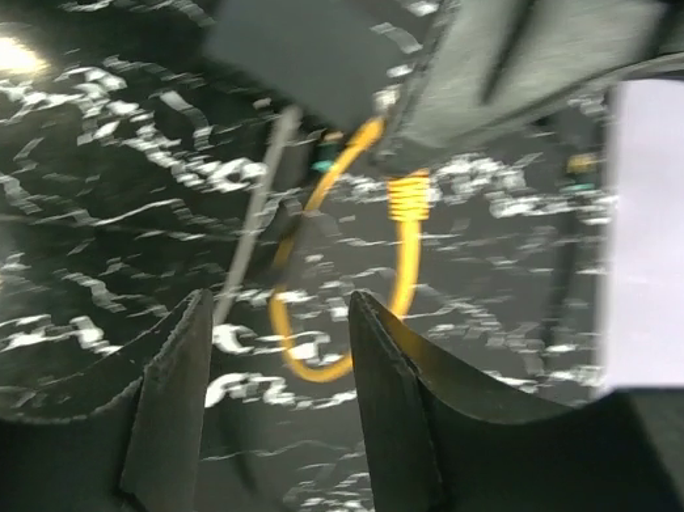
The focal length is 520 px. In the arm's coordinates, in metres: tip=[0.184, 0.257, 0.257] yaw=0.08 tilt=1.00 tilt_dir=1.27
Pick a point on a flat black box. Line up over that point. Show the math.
Flat black box: at (309, 28)
Spot straight below the gripper: (111, 271)
Gap right in the picture ≈ 0.148 m
Gap up in the picture ≈ 0.193 m
Picture right, in the arm's axes = (cos(yaw), sin(yaw)) = (cos(0.08), sin(0.08)) = (0.997, 0.080)
Picture up, in the arm's axes = (-sin(yaw), cos(yaw)) = (-0.080, 0.997)
Move = gap right × picture right + gap up × picture up = 0.148 × (0.997, 0.080) + 0.193 × (-0.080, 0.997) = (0.132, 0.204) m
Goal = tip + move = (0.184, 0.257) + (0.132, 0.204) = (0.316, 0.461) m
Distance to move = √(0.132² + 0.204²) = 0.243 m
Lined up already (within 0.02 m)? 0.243 ≥ 0.02, so no
